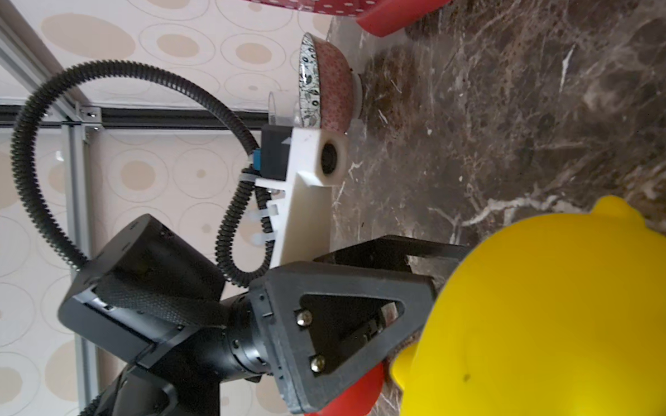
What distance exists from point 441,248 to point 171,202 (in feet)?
2.429

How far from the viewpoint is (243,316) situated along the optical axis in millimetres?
253

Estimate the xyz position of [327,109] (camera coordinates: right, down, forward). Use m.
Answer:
(-0.001, -0.094, 0.410)

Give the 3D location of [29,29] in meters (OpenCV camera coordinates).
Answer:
(-0.406, -0.226, 0.643)

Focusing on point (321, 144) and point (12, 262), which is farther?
point (12, 262)

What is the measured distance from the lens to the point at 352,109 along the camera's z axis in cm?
43.6

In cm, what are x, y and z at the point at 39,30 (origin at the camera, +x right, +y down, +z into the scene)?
(-39.9, -22.7, 65.0)

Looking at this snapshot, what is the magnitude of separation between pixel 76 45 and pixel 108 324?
586 millimetres

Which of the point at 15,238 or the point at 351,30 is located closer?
the point at 351,30

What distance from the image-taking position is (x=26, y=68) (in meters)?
0.666

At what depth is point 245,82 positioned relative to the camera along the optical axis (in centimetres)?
80.4

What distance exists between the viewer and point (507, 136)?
7.97 inches

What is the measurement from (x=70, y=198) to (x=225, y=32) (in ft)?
1.367

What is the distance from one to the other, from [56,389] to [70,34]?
559 mm

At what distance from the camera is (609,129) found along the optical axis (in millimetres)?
139

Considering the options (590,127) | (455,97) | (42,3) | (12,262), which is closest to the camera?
(590,127)

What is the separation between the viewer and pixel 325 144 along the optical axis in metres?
0.234

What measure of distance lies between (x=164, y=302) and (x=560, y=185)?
226 millimetres

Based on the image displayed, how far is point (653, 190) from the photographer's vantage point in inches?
4.75

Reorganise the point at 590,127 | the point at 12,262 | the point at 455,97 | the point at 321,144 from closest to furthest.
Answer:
the point at 590,127, the point at 321,144, the point at 455,97, the point at 12,262

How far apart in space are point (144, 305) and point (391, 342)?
0.146 m

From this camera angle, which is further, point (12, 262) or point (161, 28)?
point (12, 262)

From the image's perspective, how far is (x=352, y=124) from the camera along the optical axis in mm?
495
